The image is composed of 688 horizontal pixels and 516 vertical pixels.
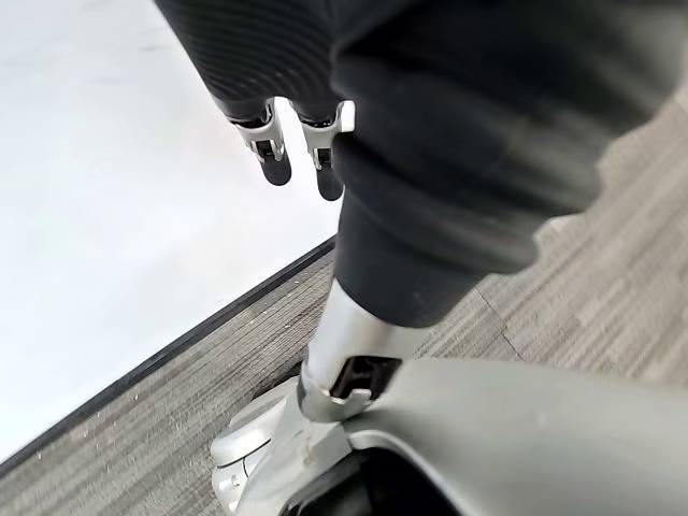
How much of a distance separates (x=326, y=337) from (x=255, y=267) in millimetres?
441

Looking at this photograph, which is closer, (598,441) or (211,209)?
(598,441)

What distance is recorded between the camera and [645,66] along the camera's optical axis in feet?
0.15

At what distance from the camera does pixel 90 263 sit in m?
0.42

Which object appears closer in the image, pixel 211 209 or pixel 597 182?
pixel 597 182

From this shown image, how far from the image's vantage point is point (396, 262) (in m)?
0.07

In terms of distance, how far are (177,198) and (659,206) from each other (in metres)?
1.13

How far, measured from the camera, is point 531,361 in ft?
2.26

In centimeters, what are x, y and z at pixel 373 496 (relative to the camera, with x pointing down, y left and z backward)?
(5.4, -0.5, -8.3)

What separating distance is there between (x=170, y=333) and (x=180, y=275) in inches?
3.13

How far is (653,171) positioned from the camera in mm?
918

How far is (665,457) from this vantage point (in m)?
0.09

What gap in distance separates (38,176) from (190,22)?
1.622ft

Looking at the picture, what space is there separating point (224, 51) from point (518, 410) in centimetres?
12.8

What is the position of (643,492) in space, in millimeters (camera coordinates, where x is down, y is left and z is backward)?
(52, -69, -80)

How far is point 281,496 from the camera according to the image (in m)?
0.10

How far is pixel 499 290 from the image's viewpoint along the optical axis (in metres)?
0.72

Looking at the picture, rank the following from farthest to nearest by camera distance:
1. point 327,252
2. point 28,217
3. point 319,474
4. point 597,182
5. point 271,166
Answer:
point 327,252
point 28,217
point 271,166
point 319,474
point 597,182

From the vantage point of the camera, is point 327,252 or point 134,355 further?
point 327,252

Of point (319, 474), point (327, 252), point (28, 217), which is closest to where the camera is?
point (319, 474)

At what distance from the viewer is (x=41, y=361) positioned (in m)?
0.40

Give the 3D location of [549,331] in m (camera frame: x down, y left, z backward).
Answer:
(0.116, -0.416, -0.716)

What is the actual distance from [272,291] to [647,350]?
2.725 feet
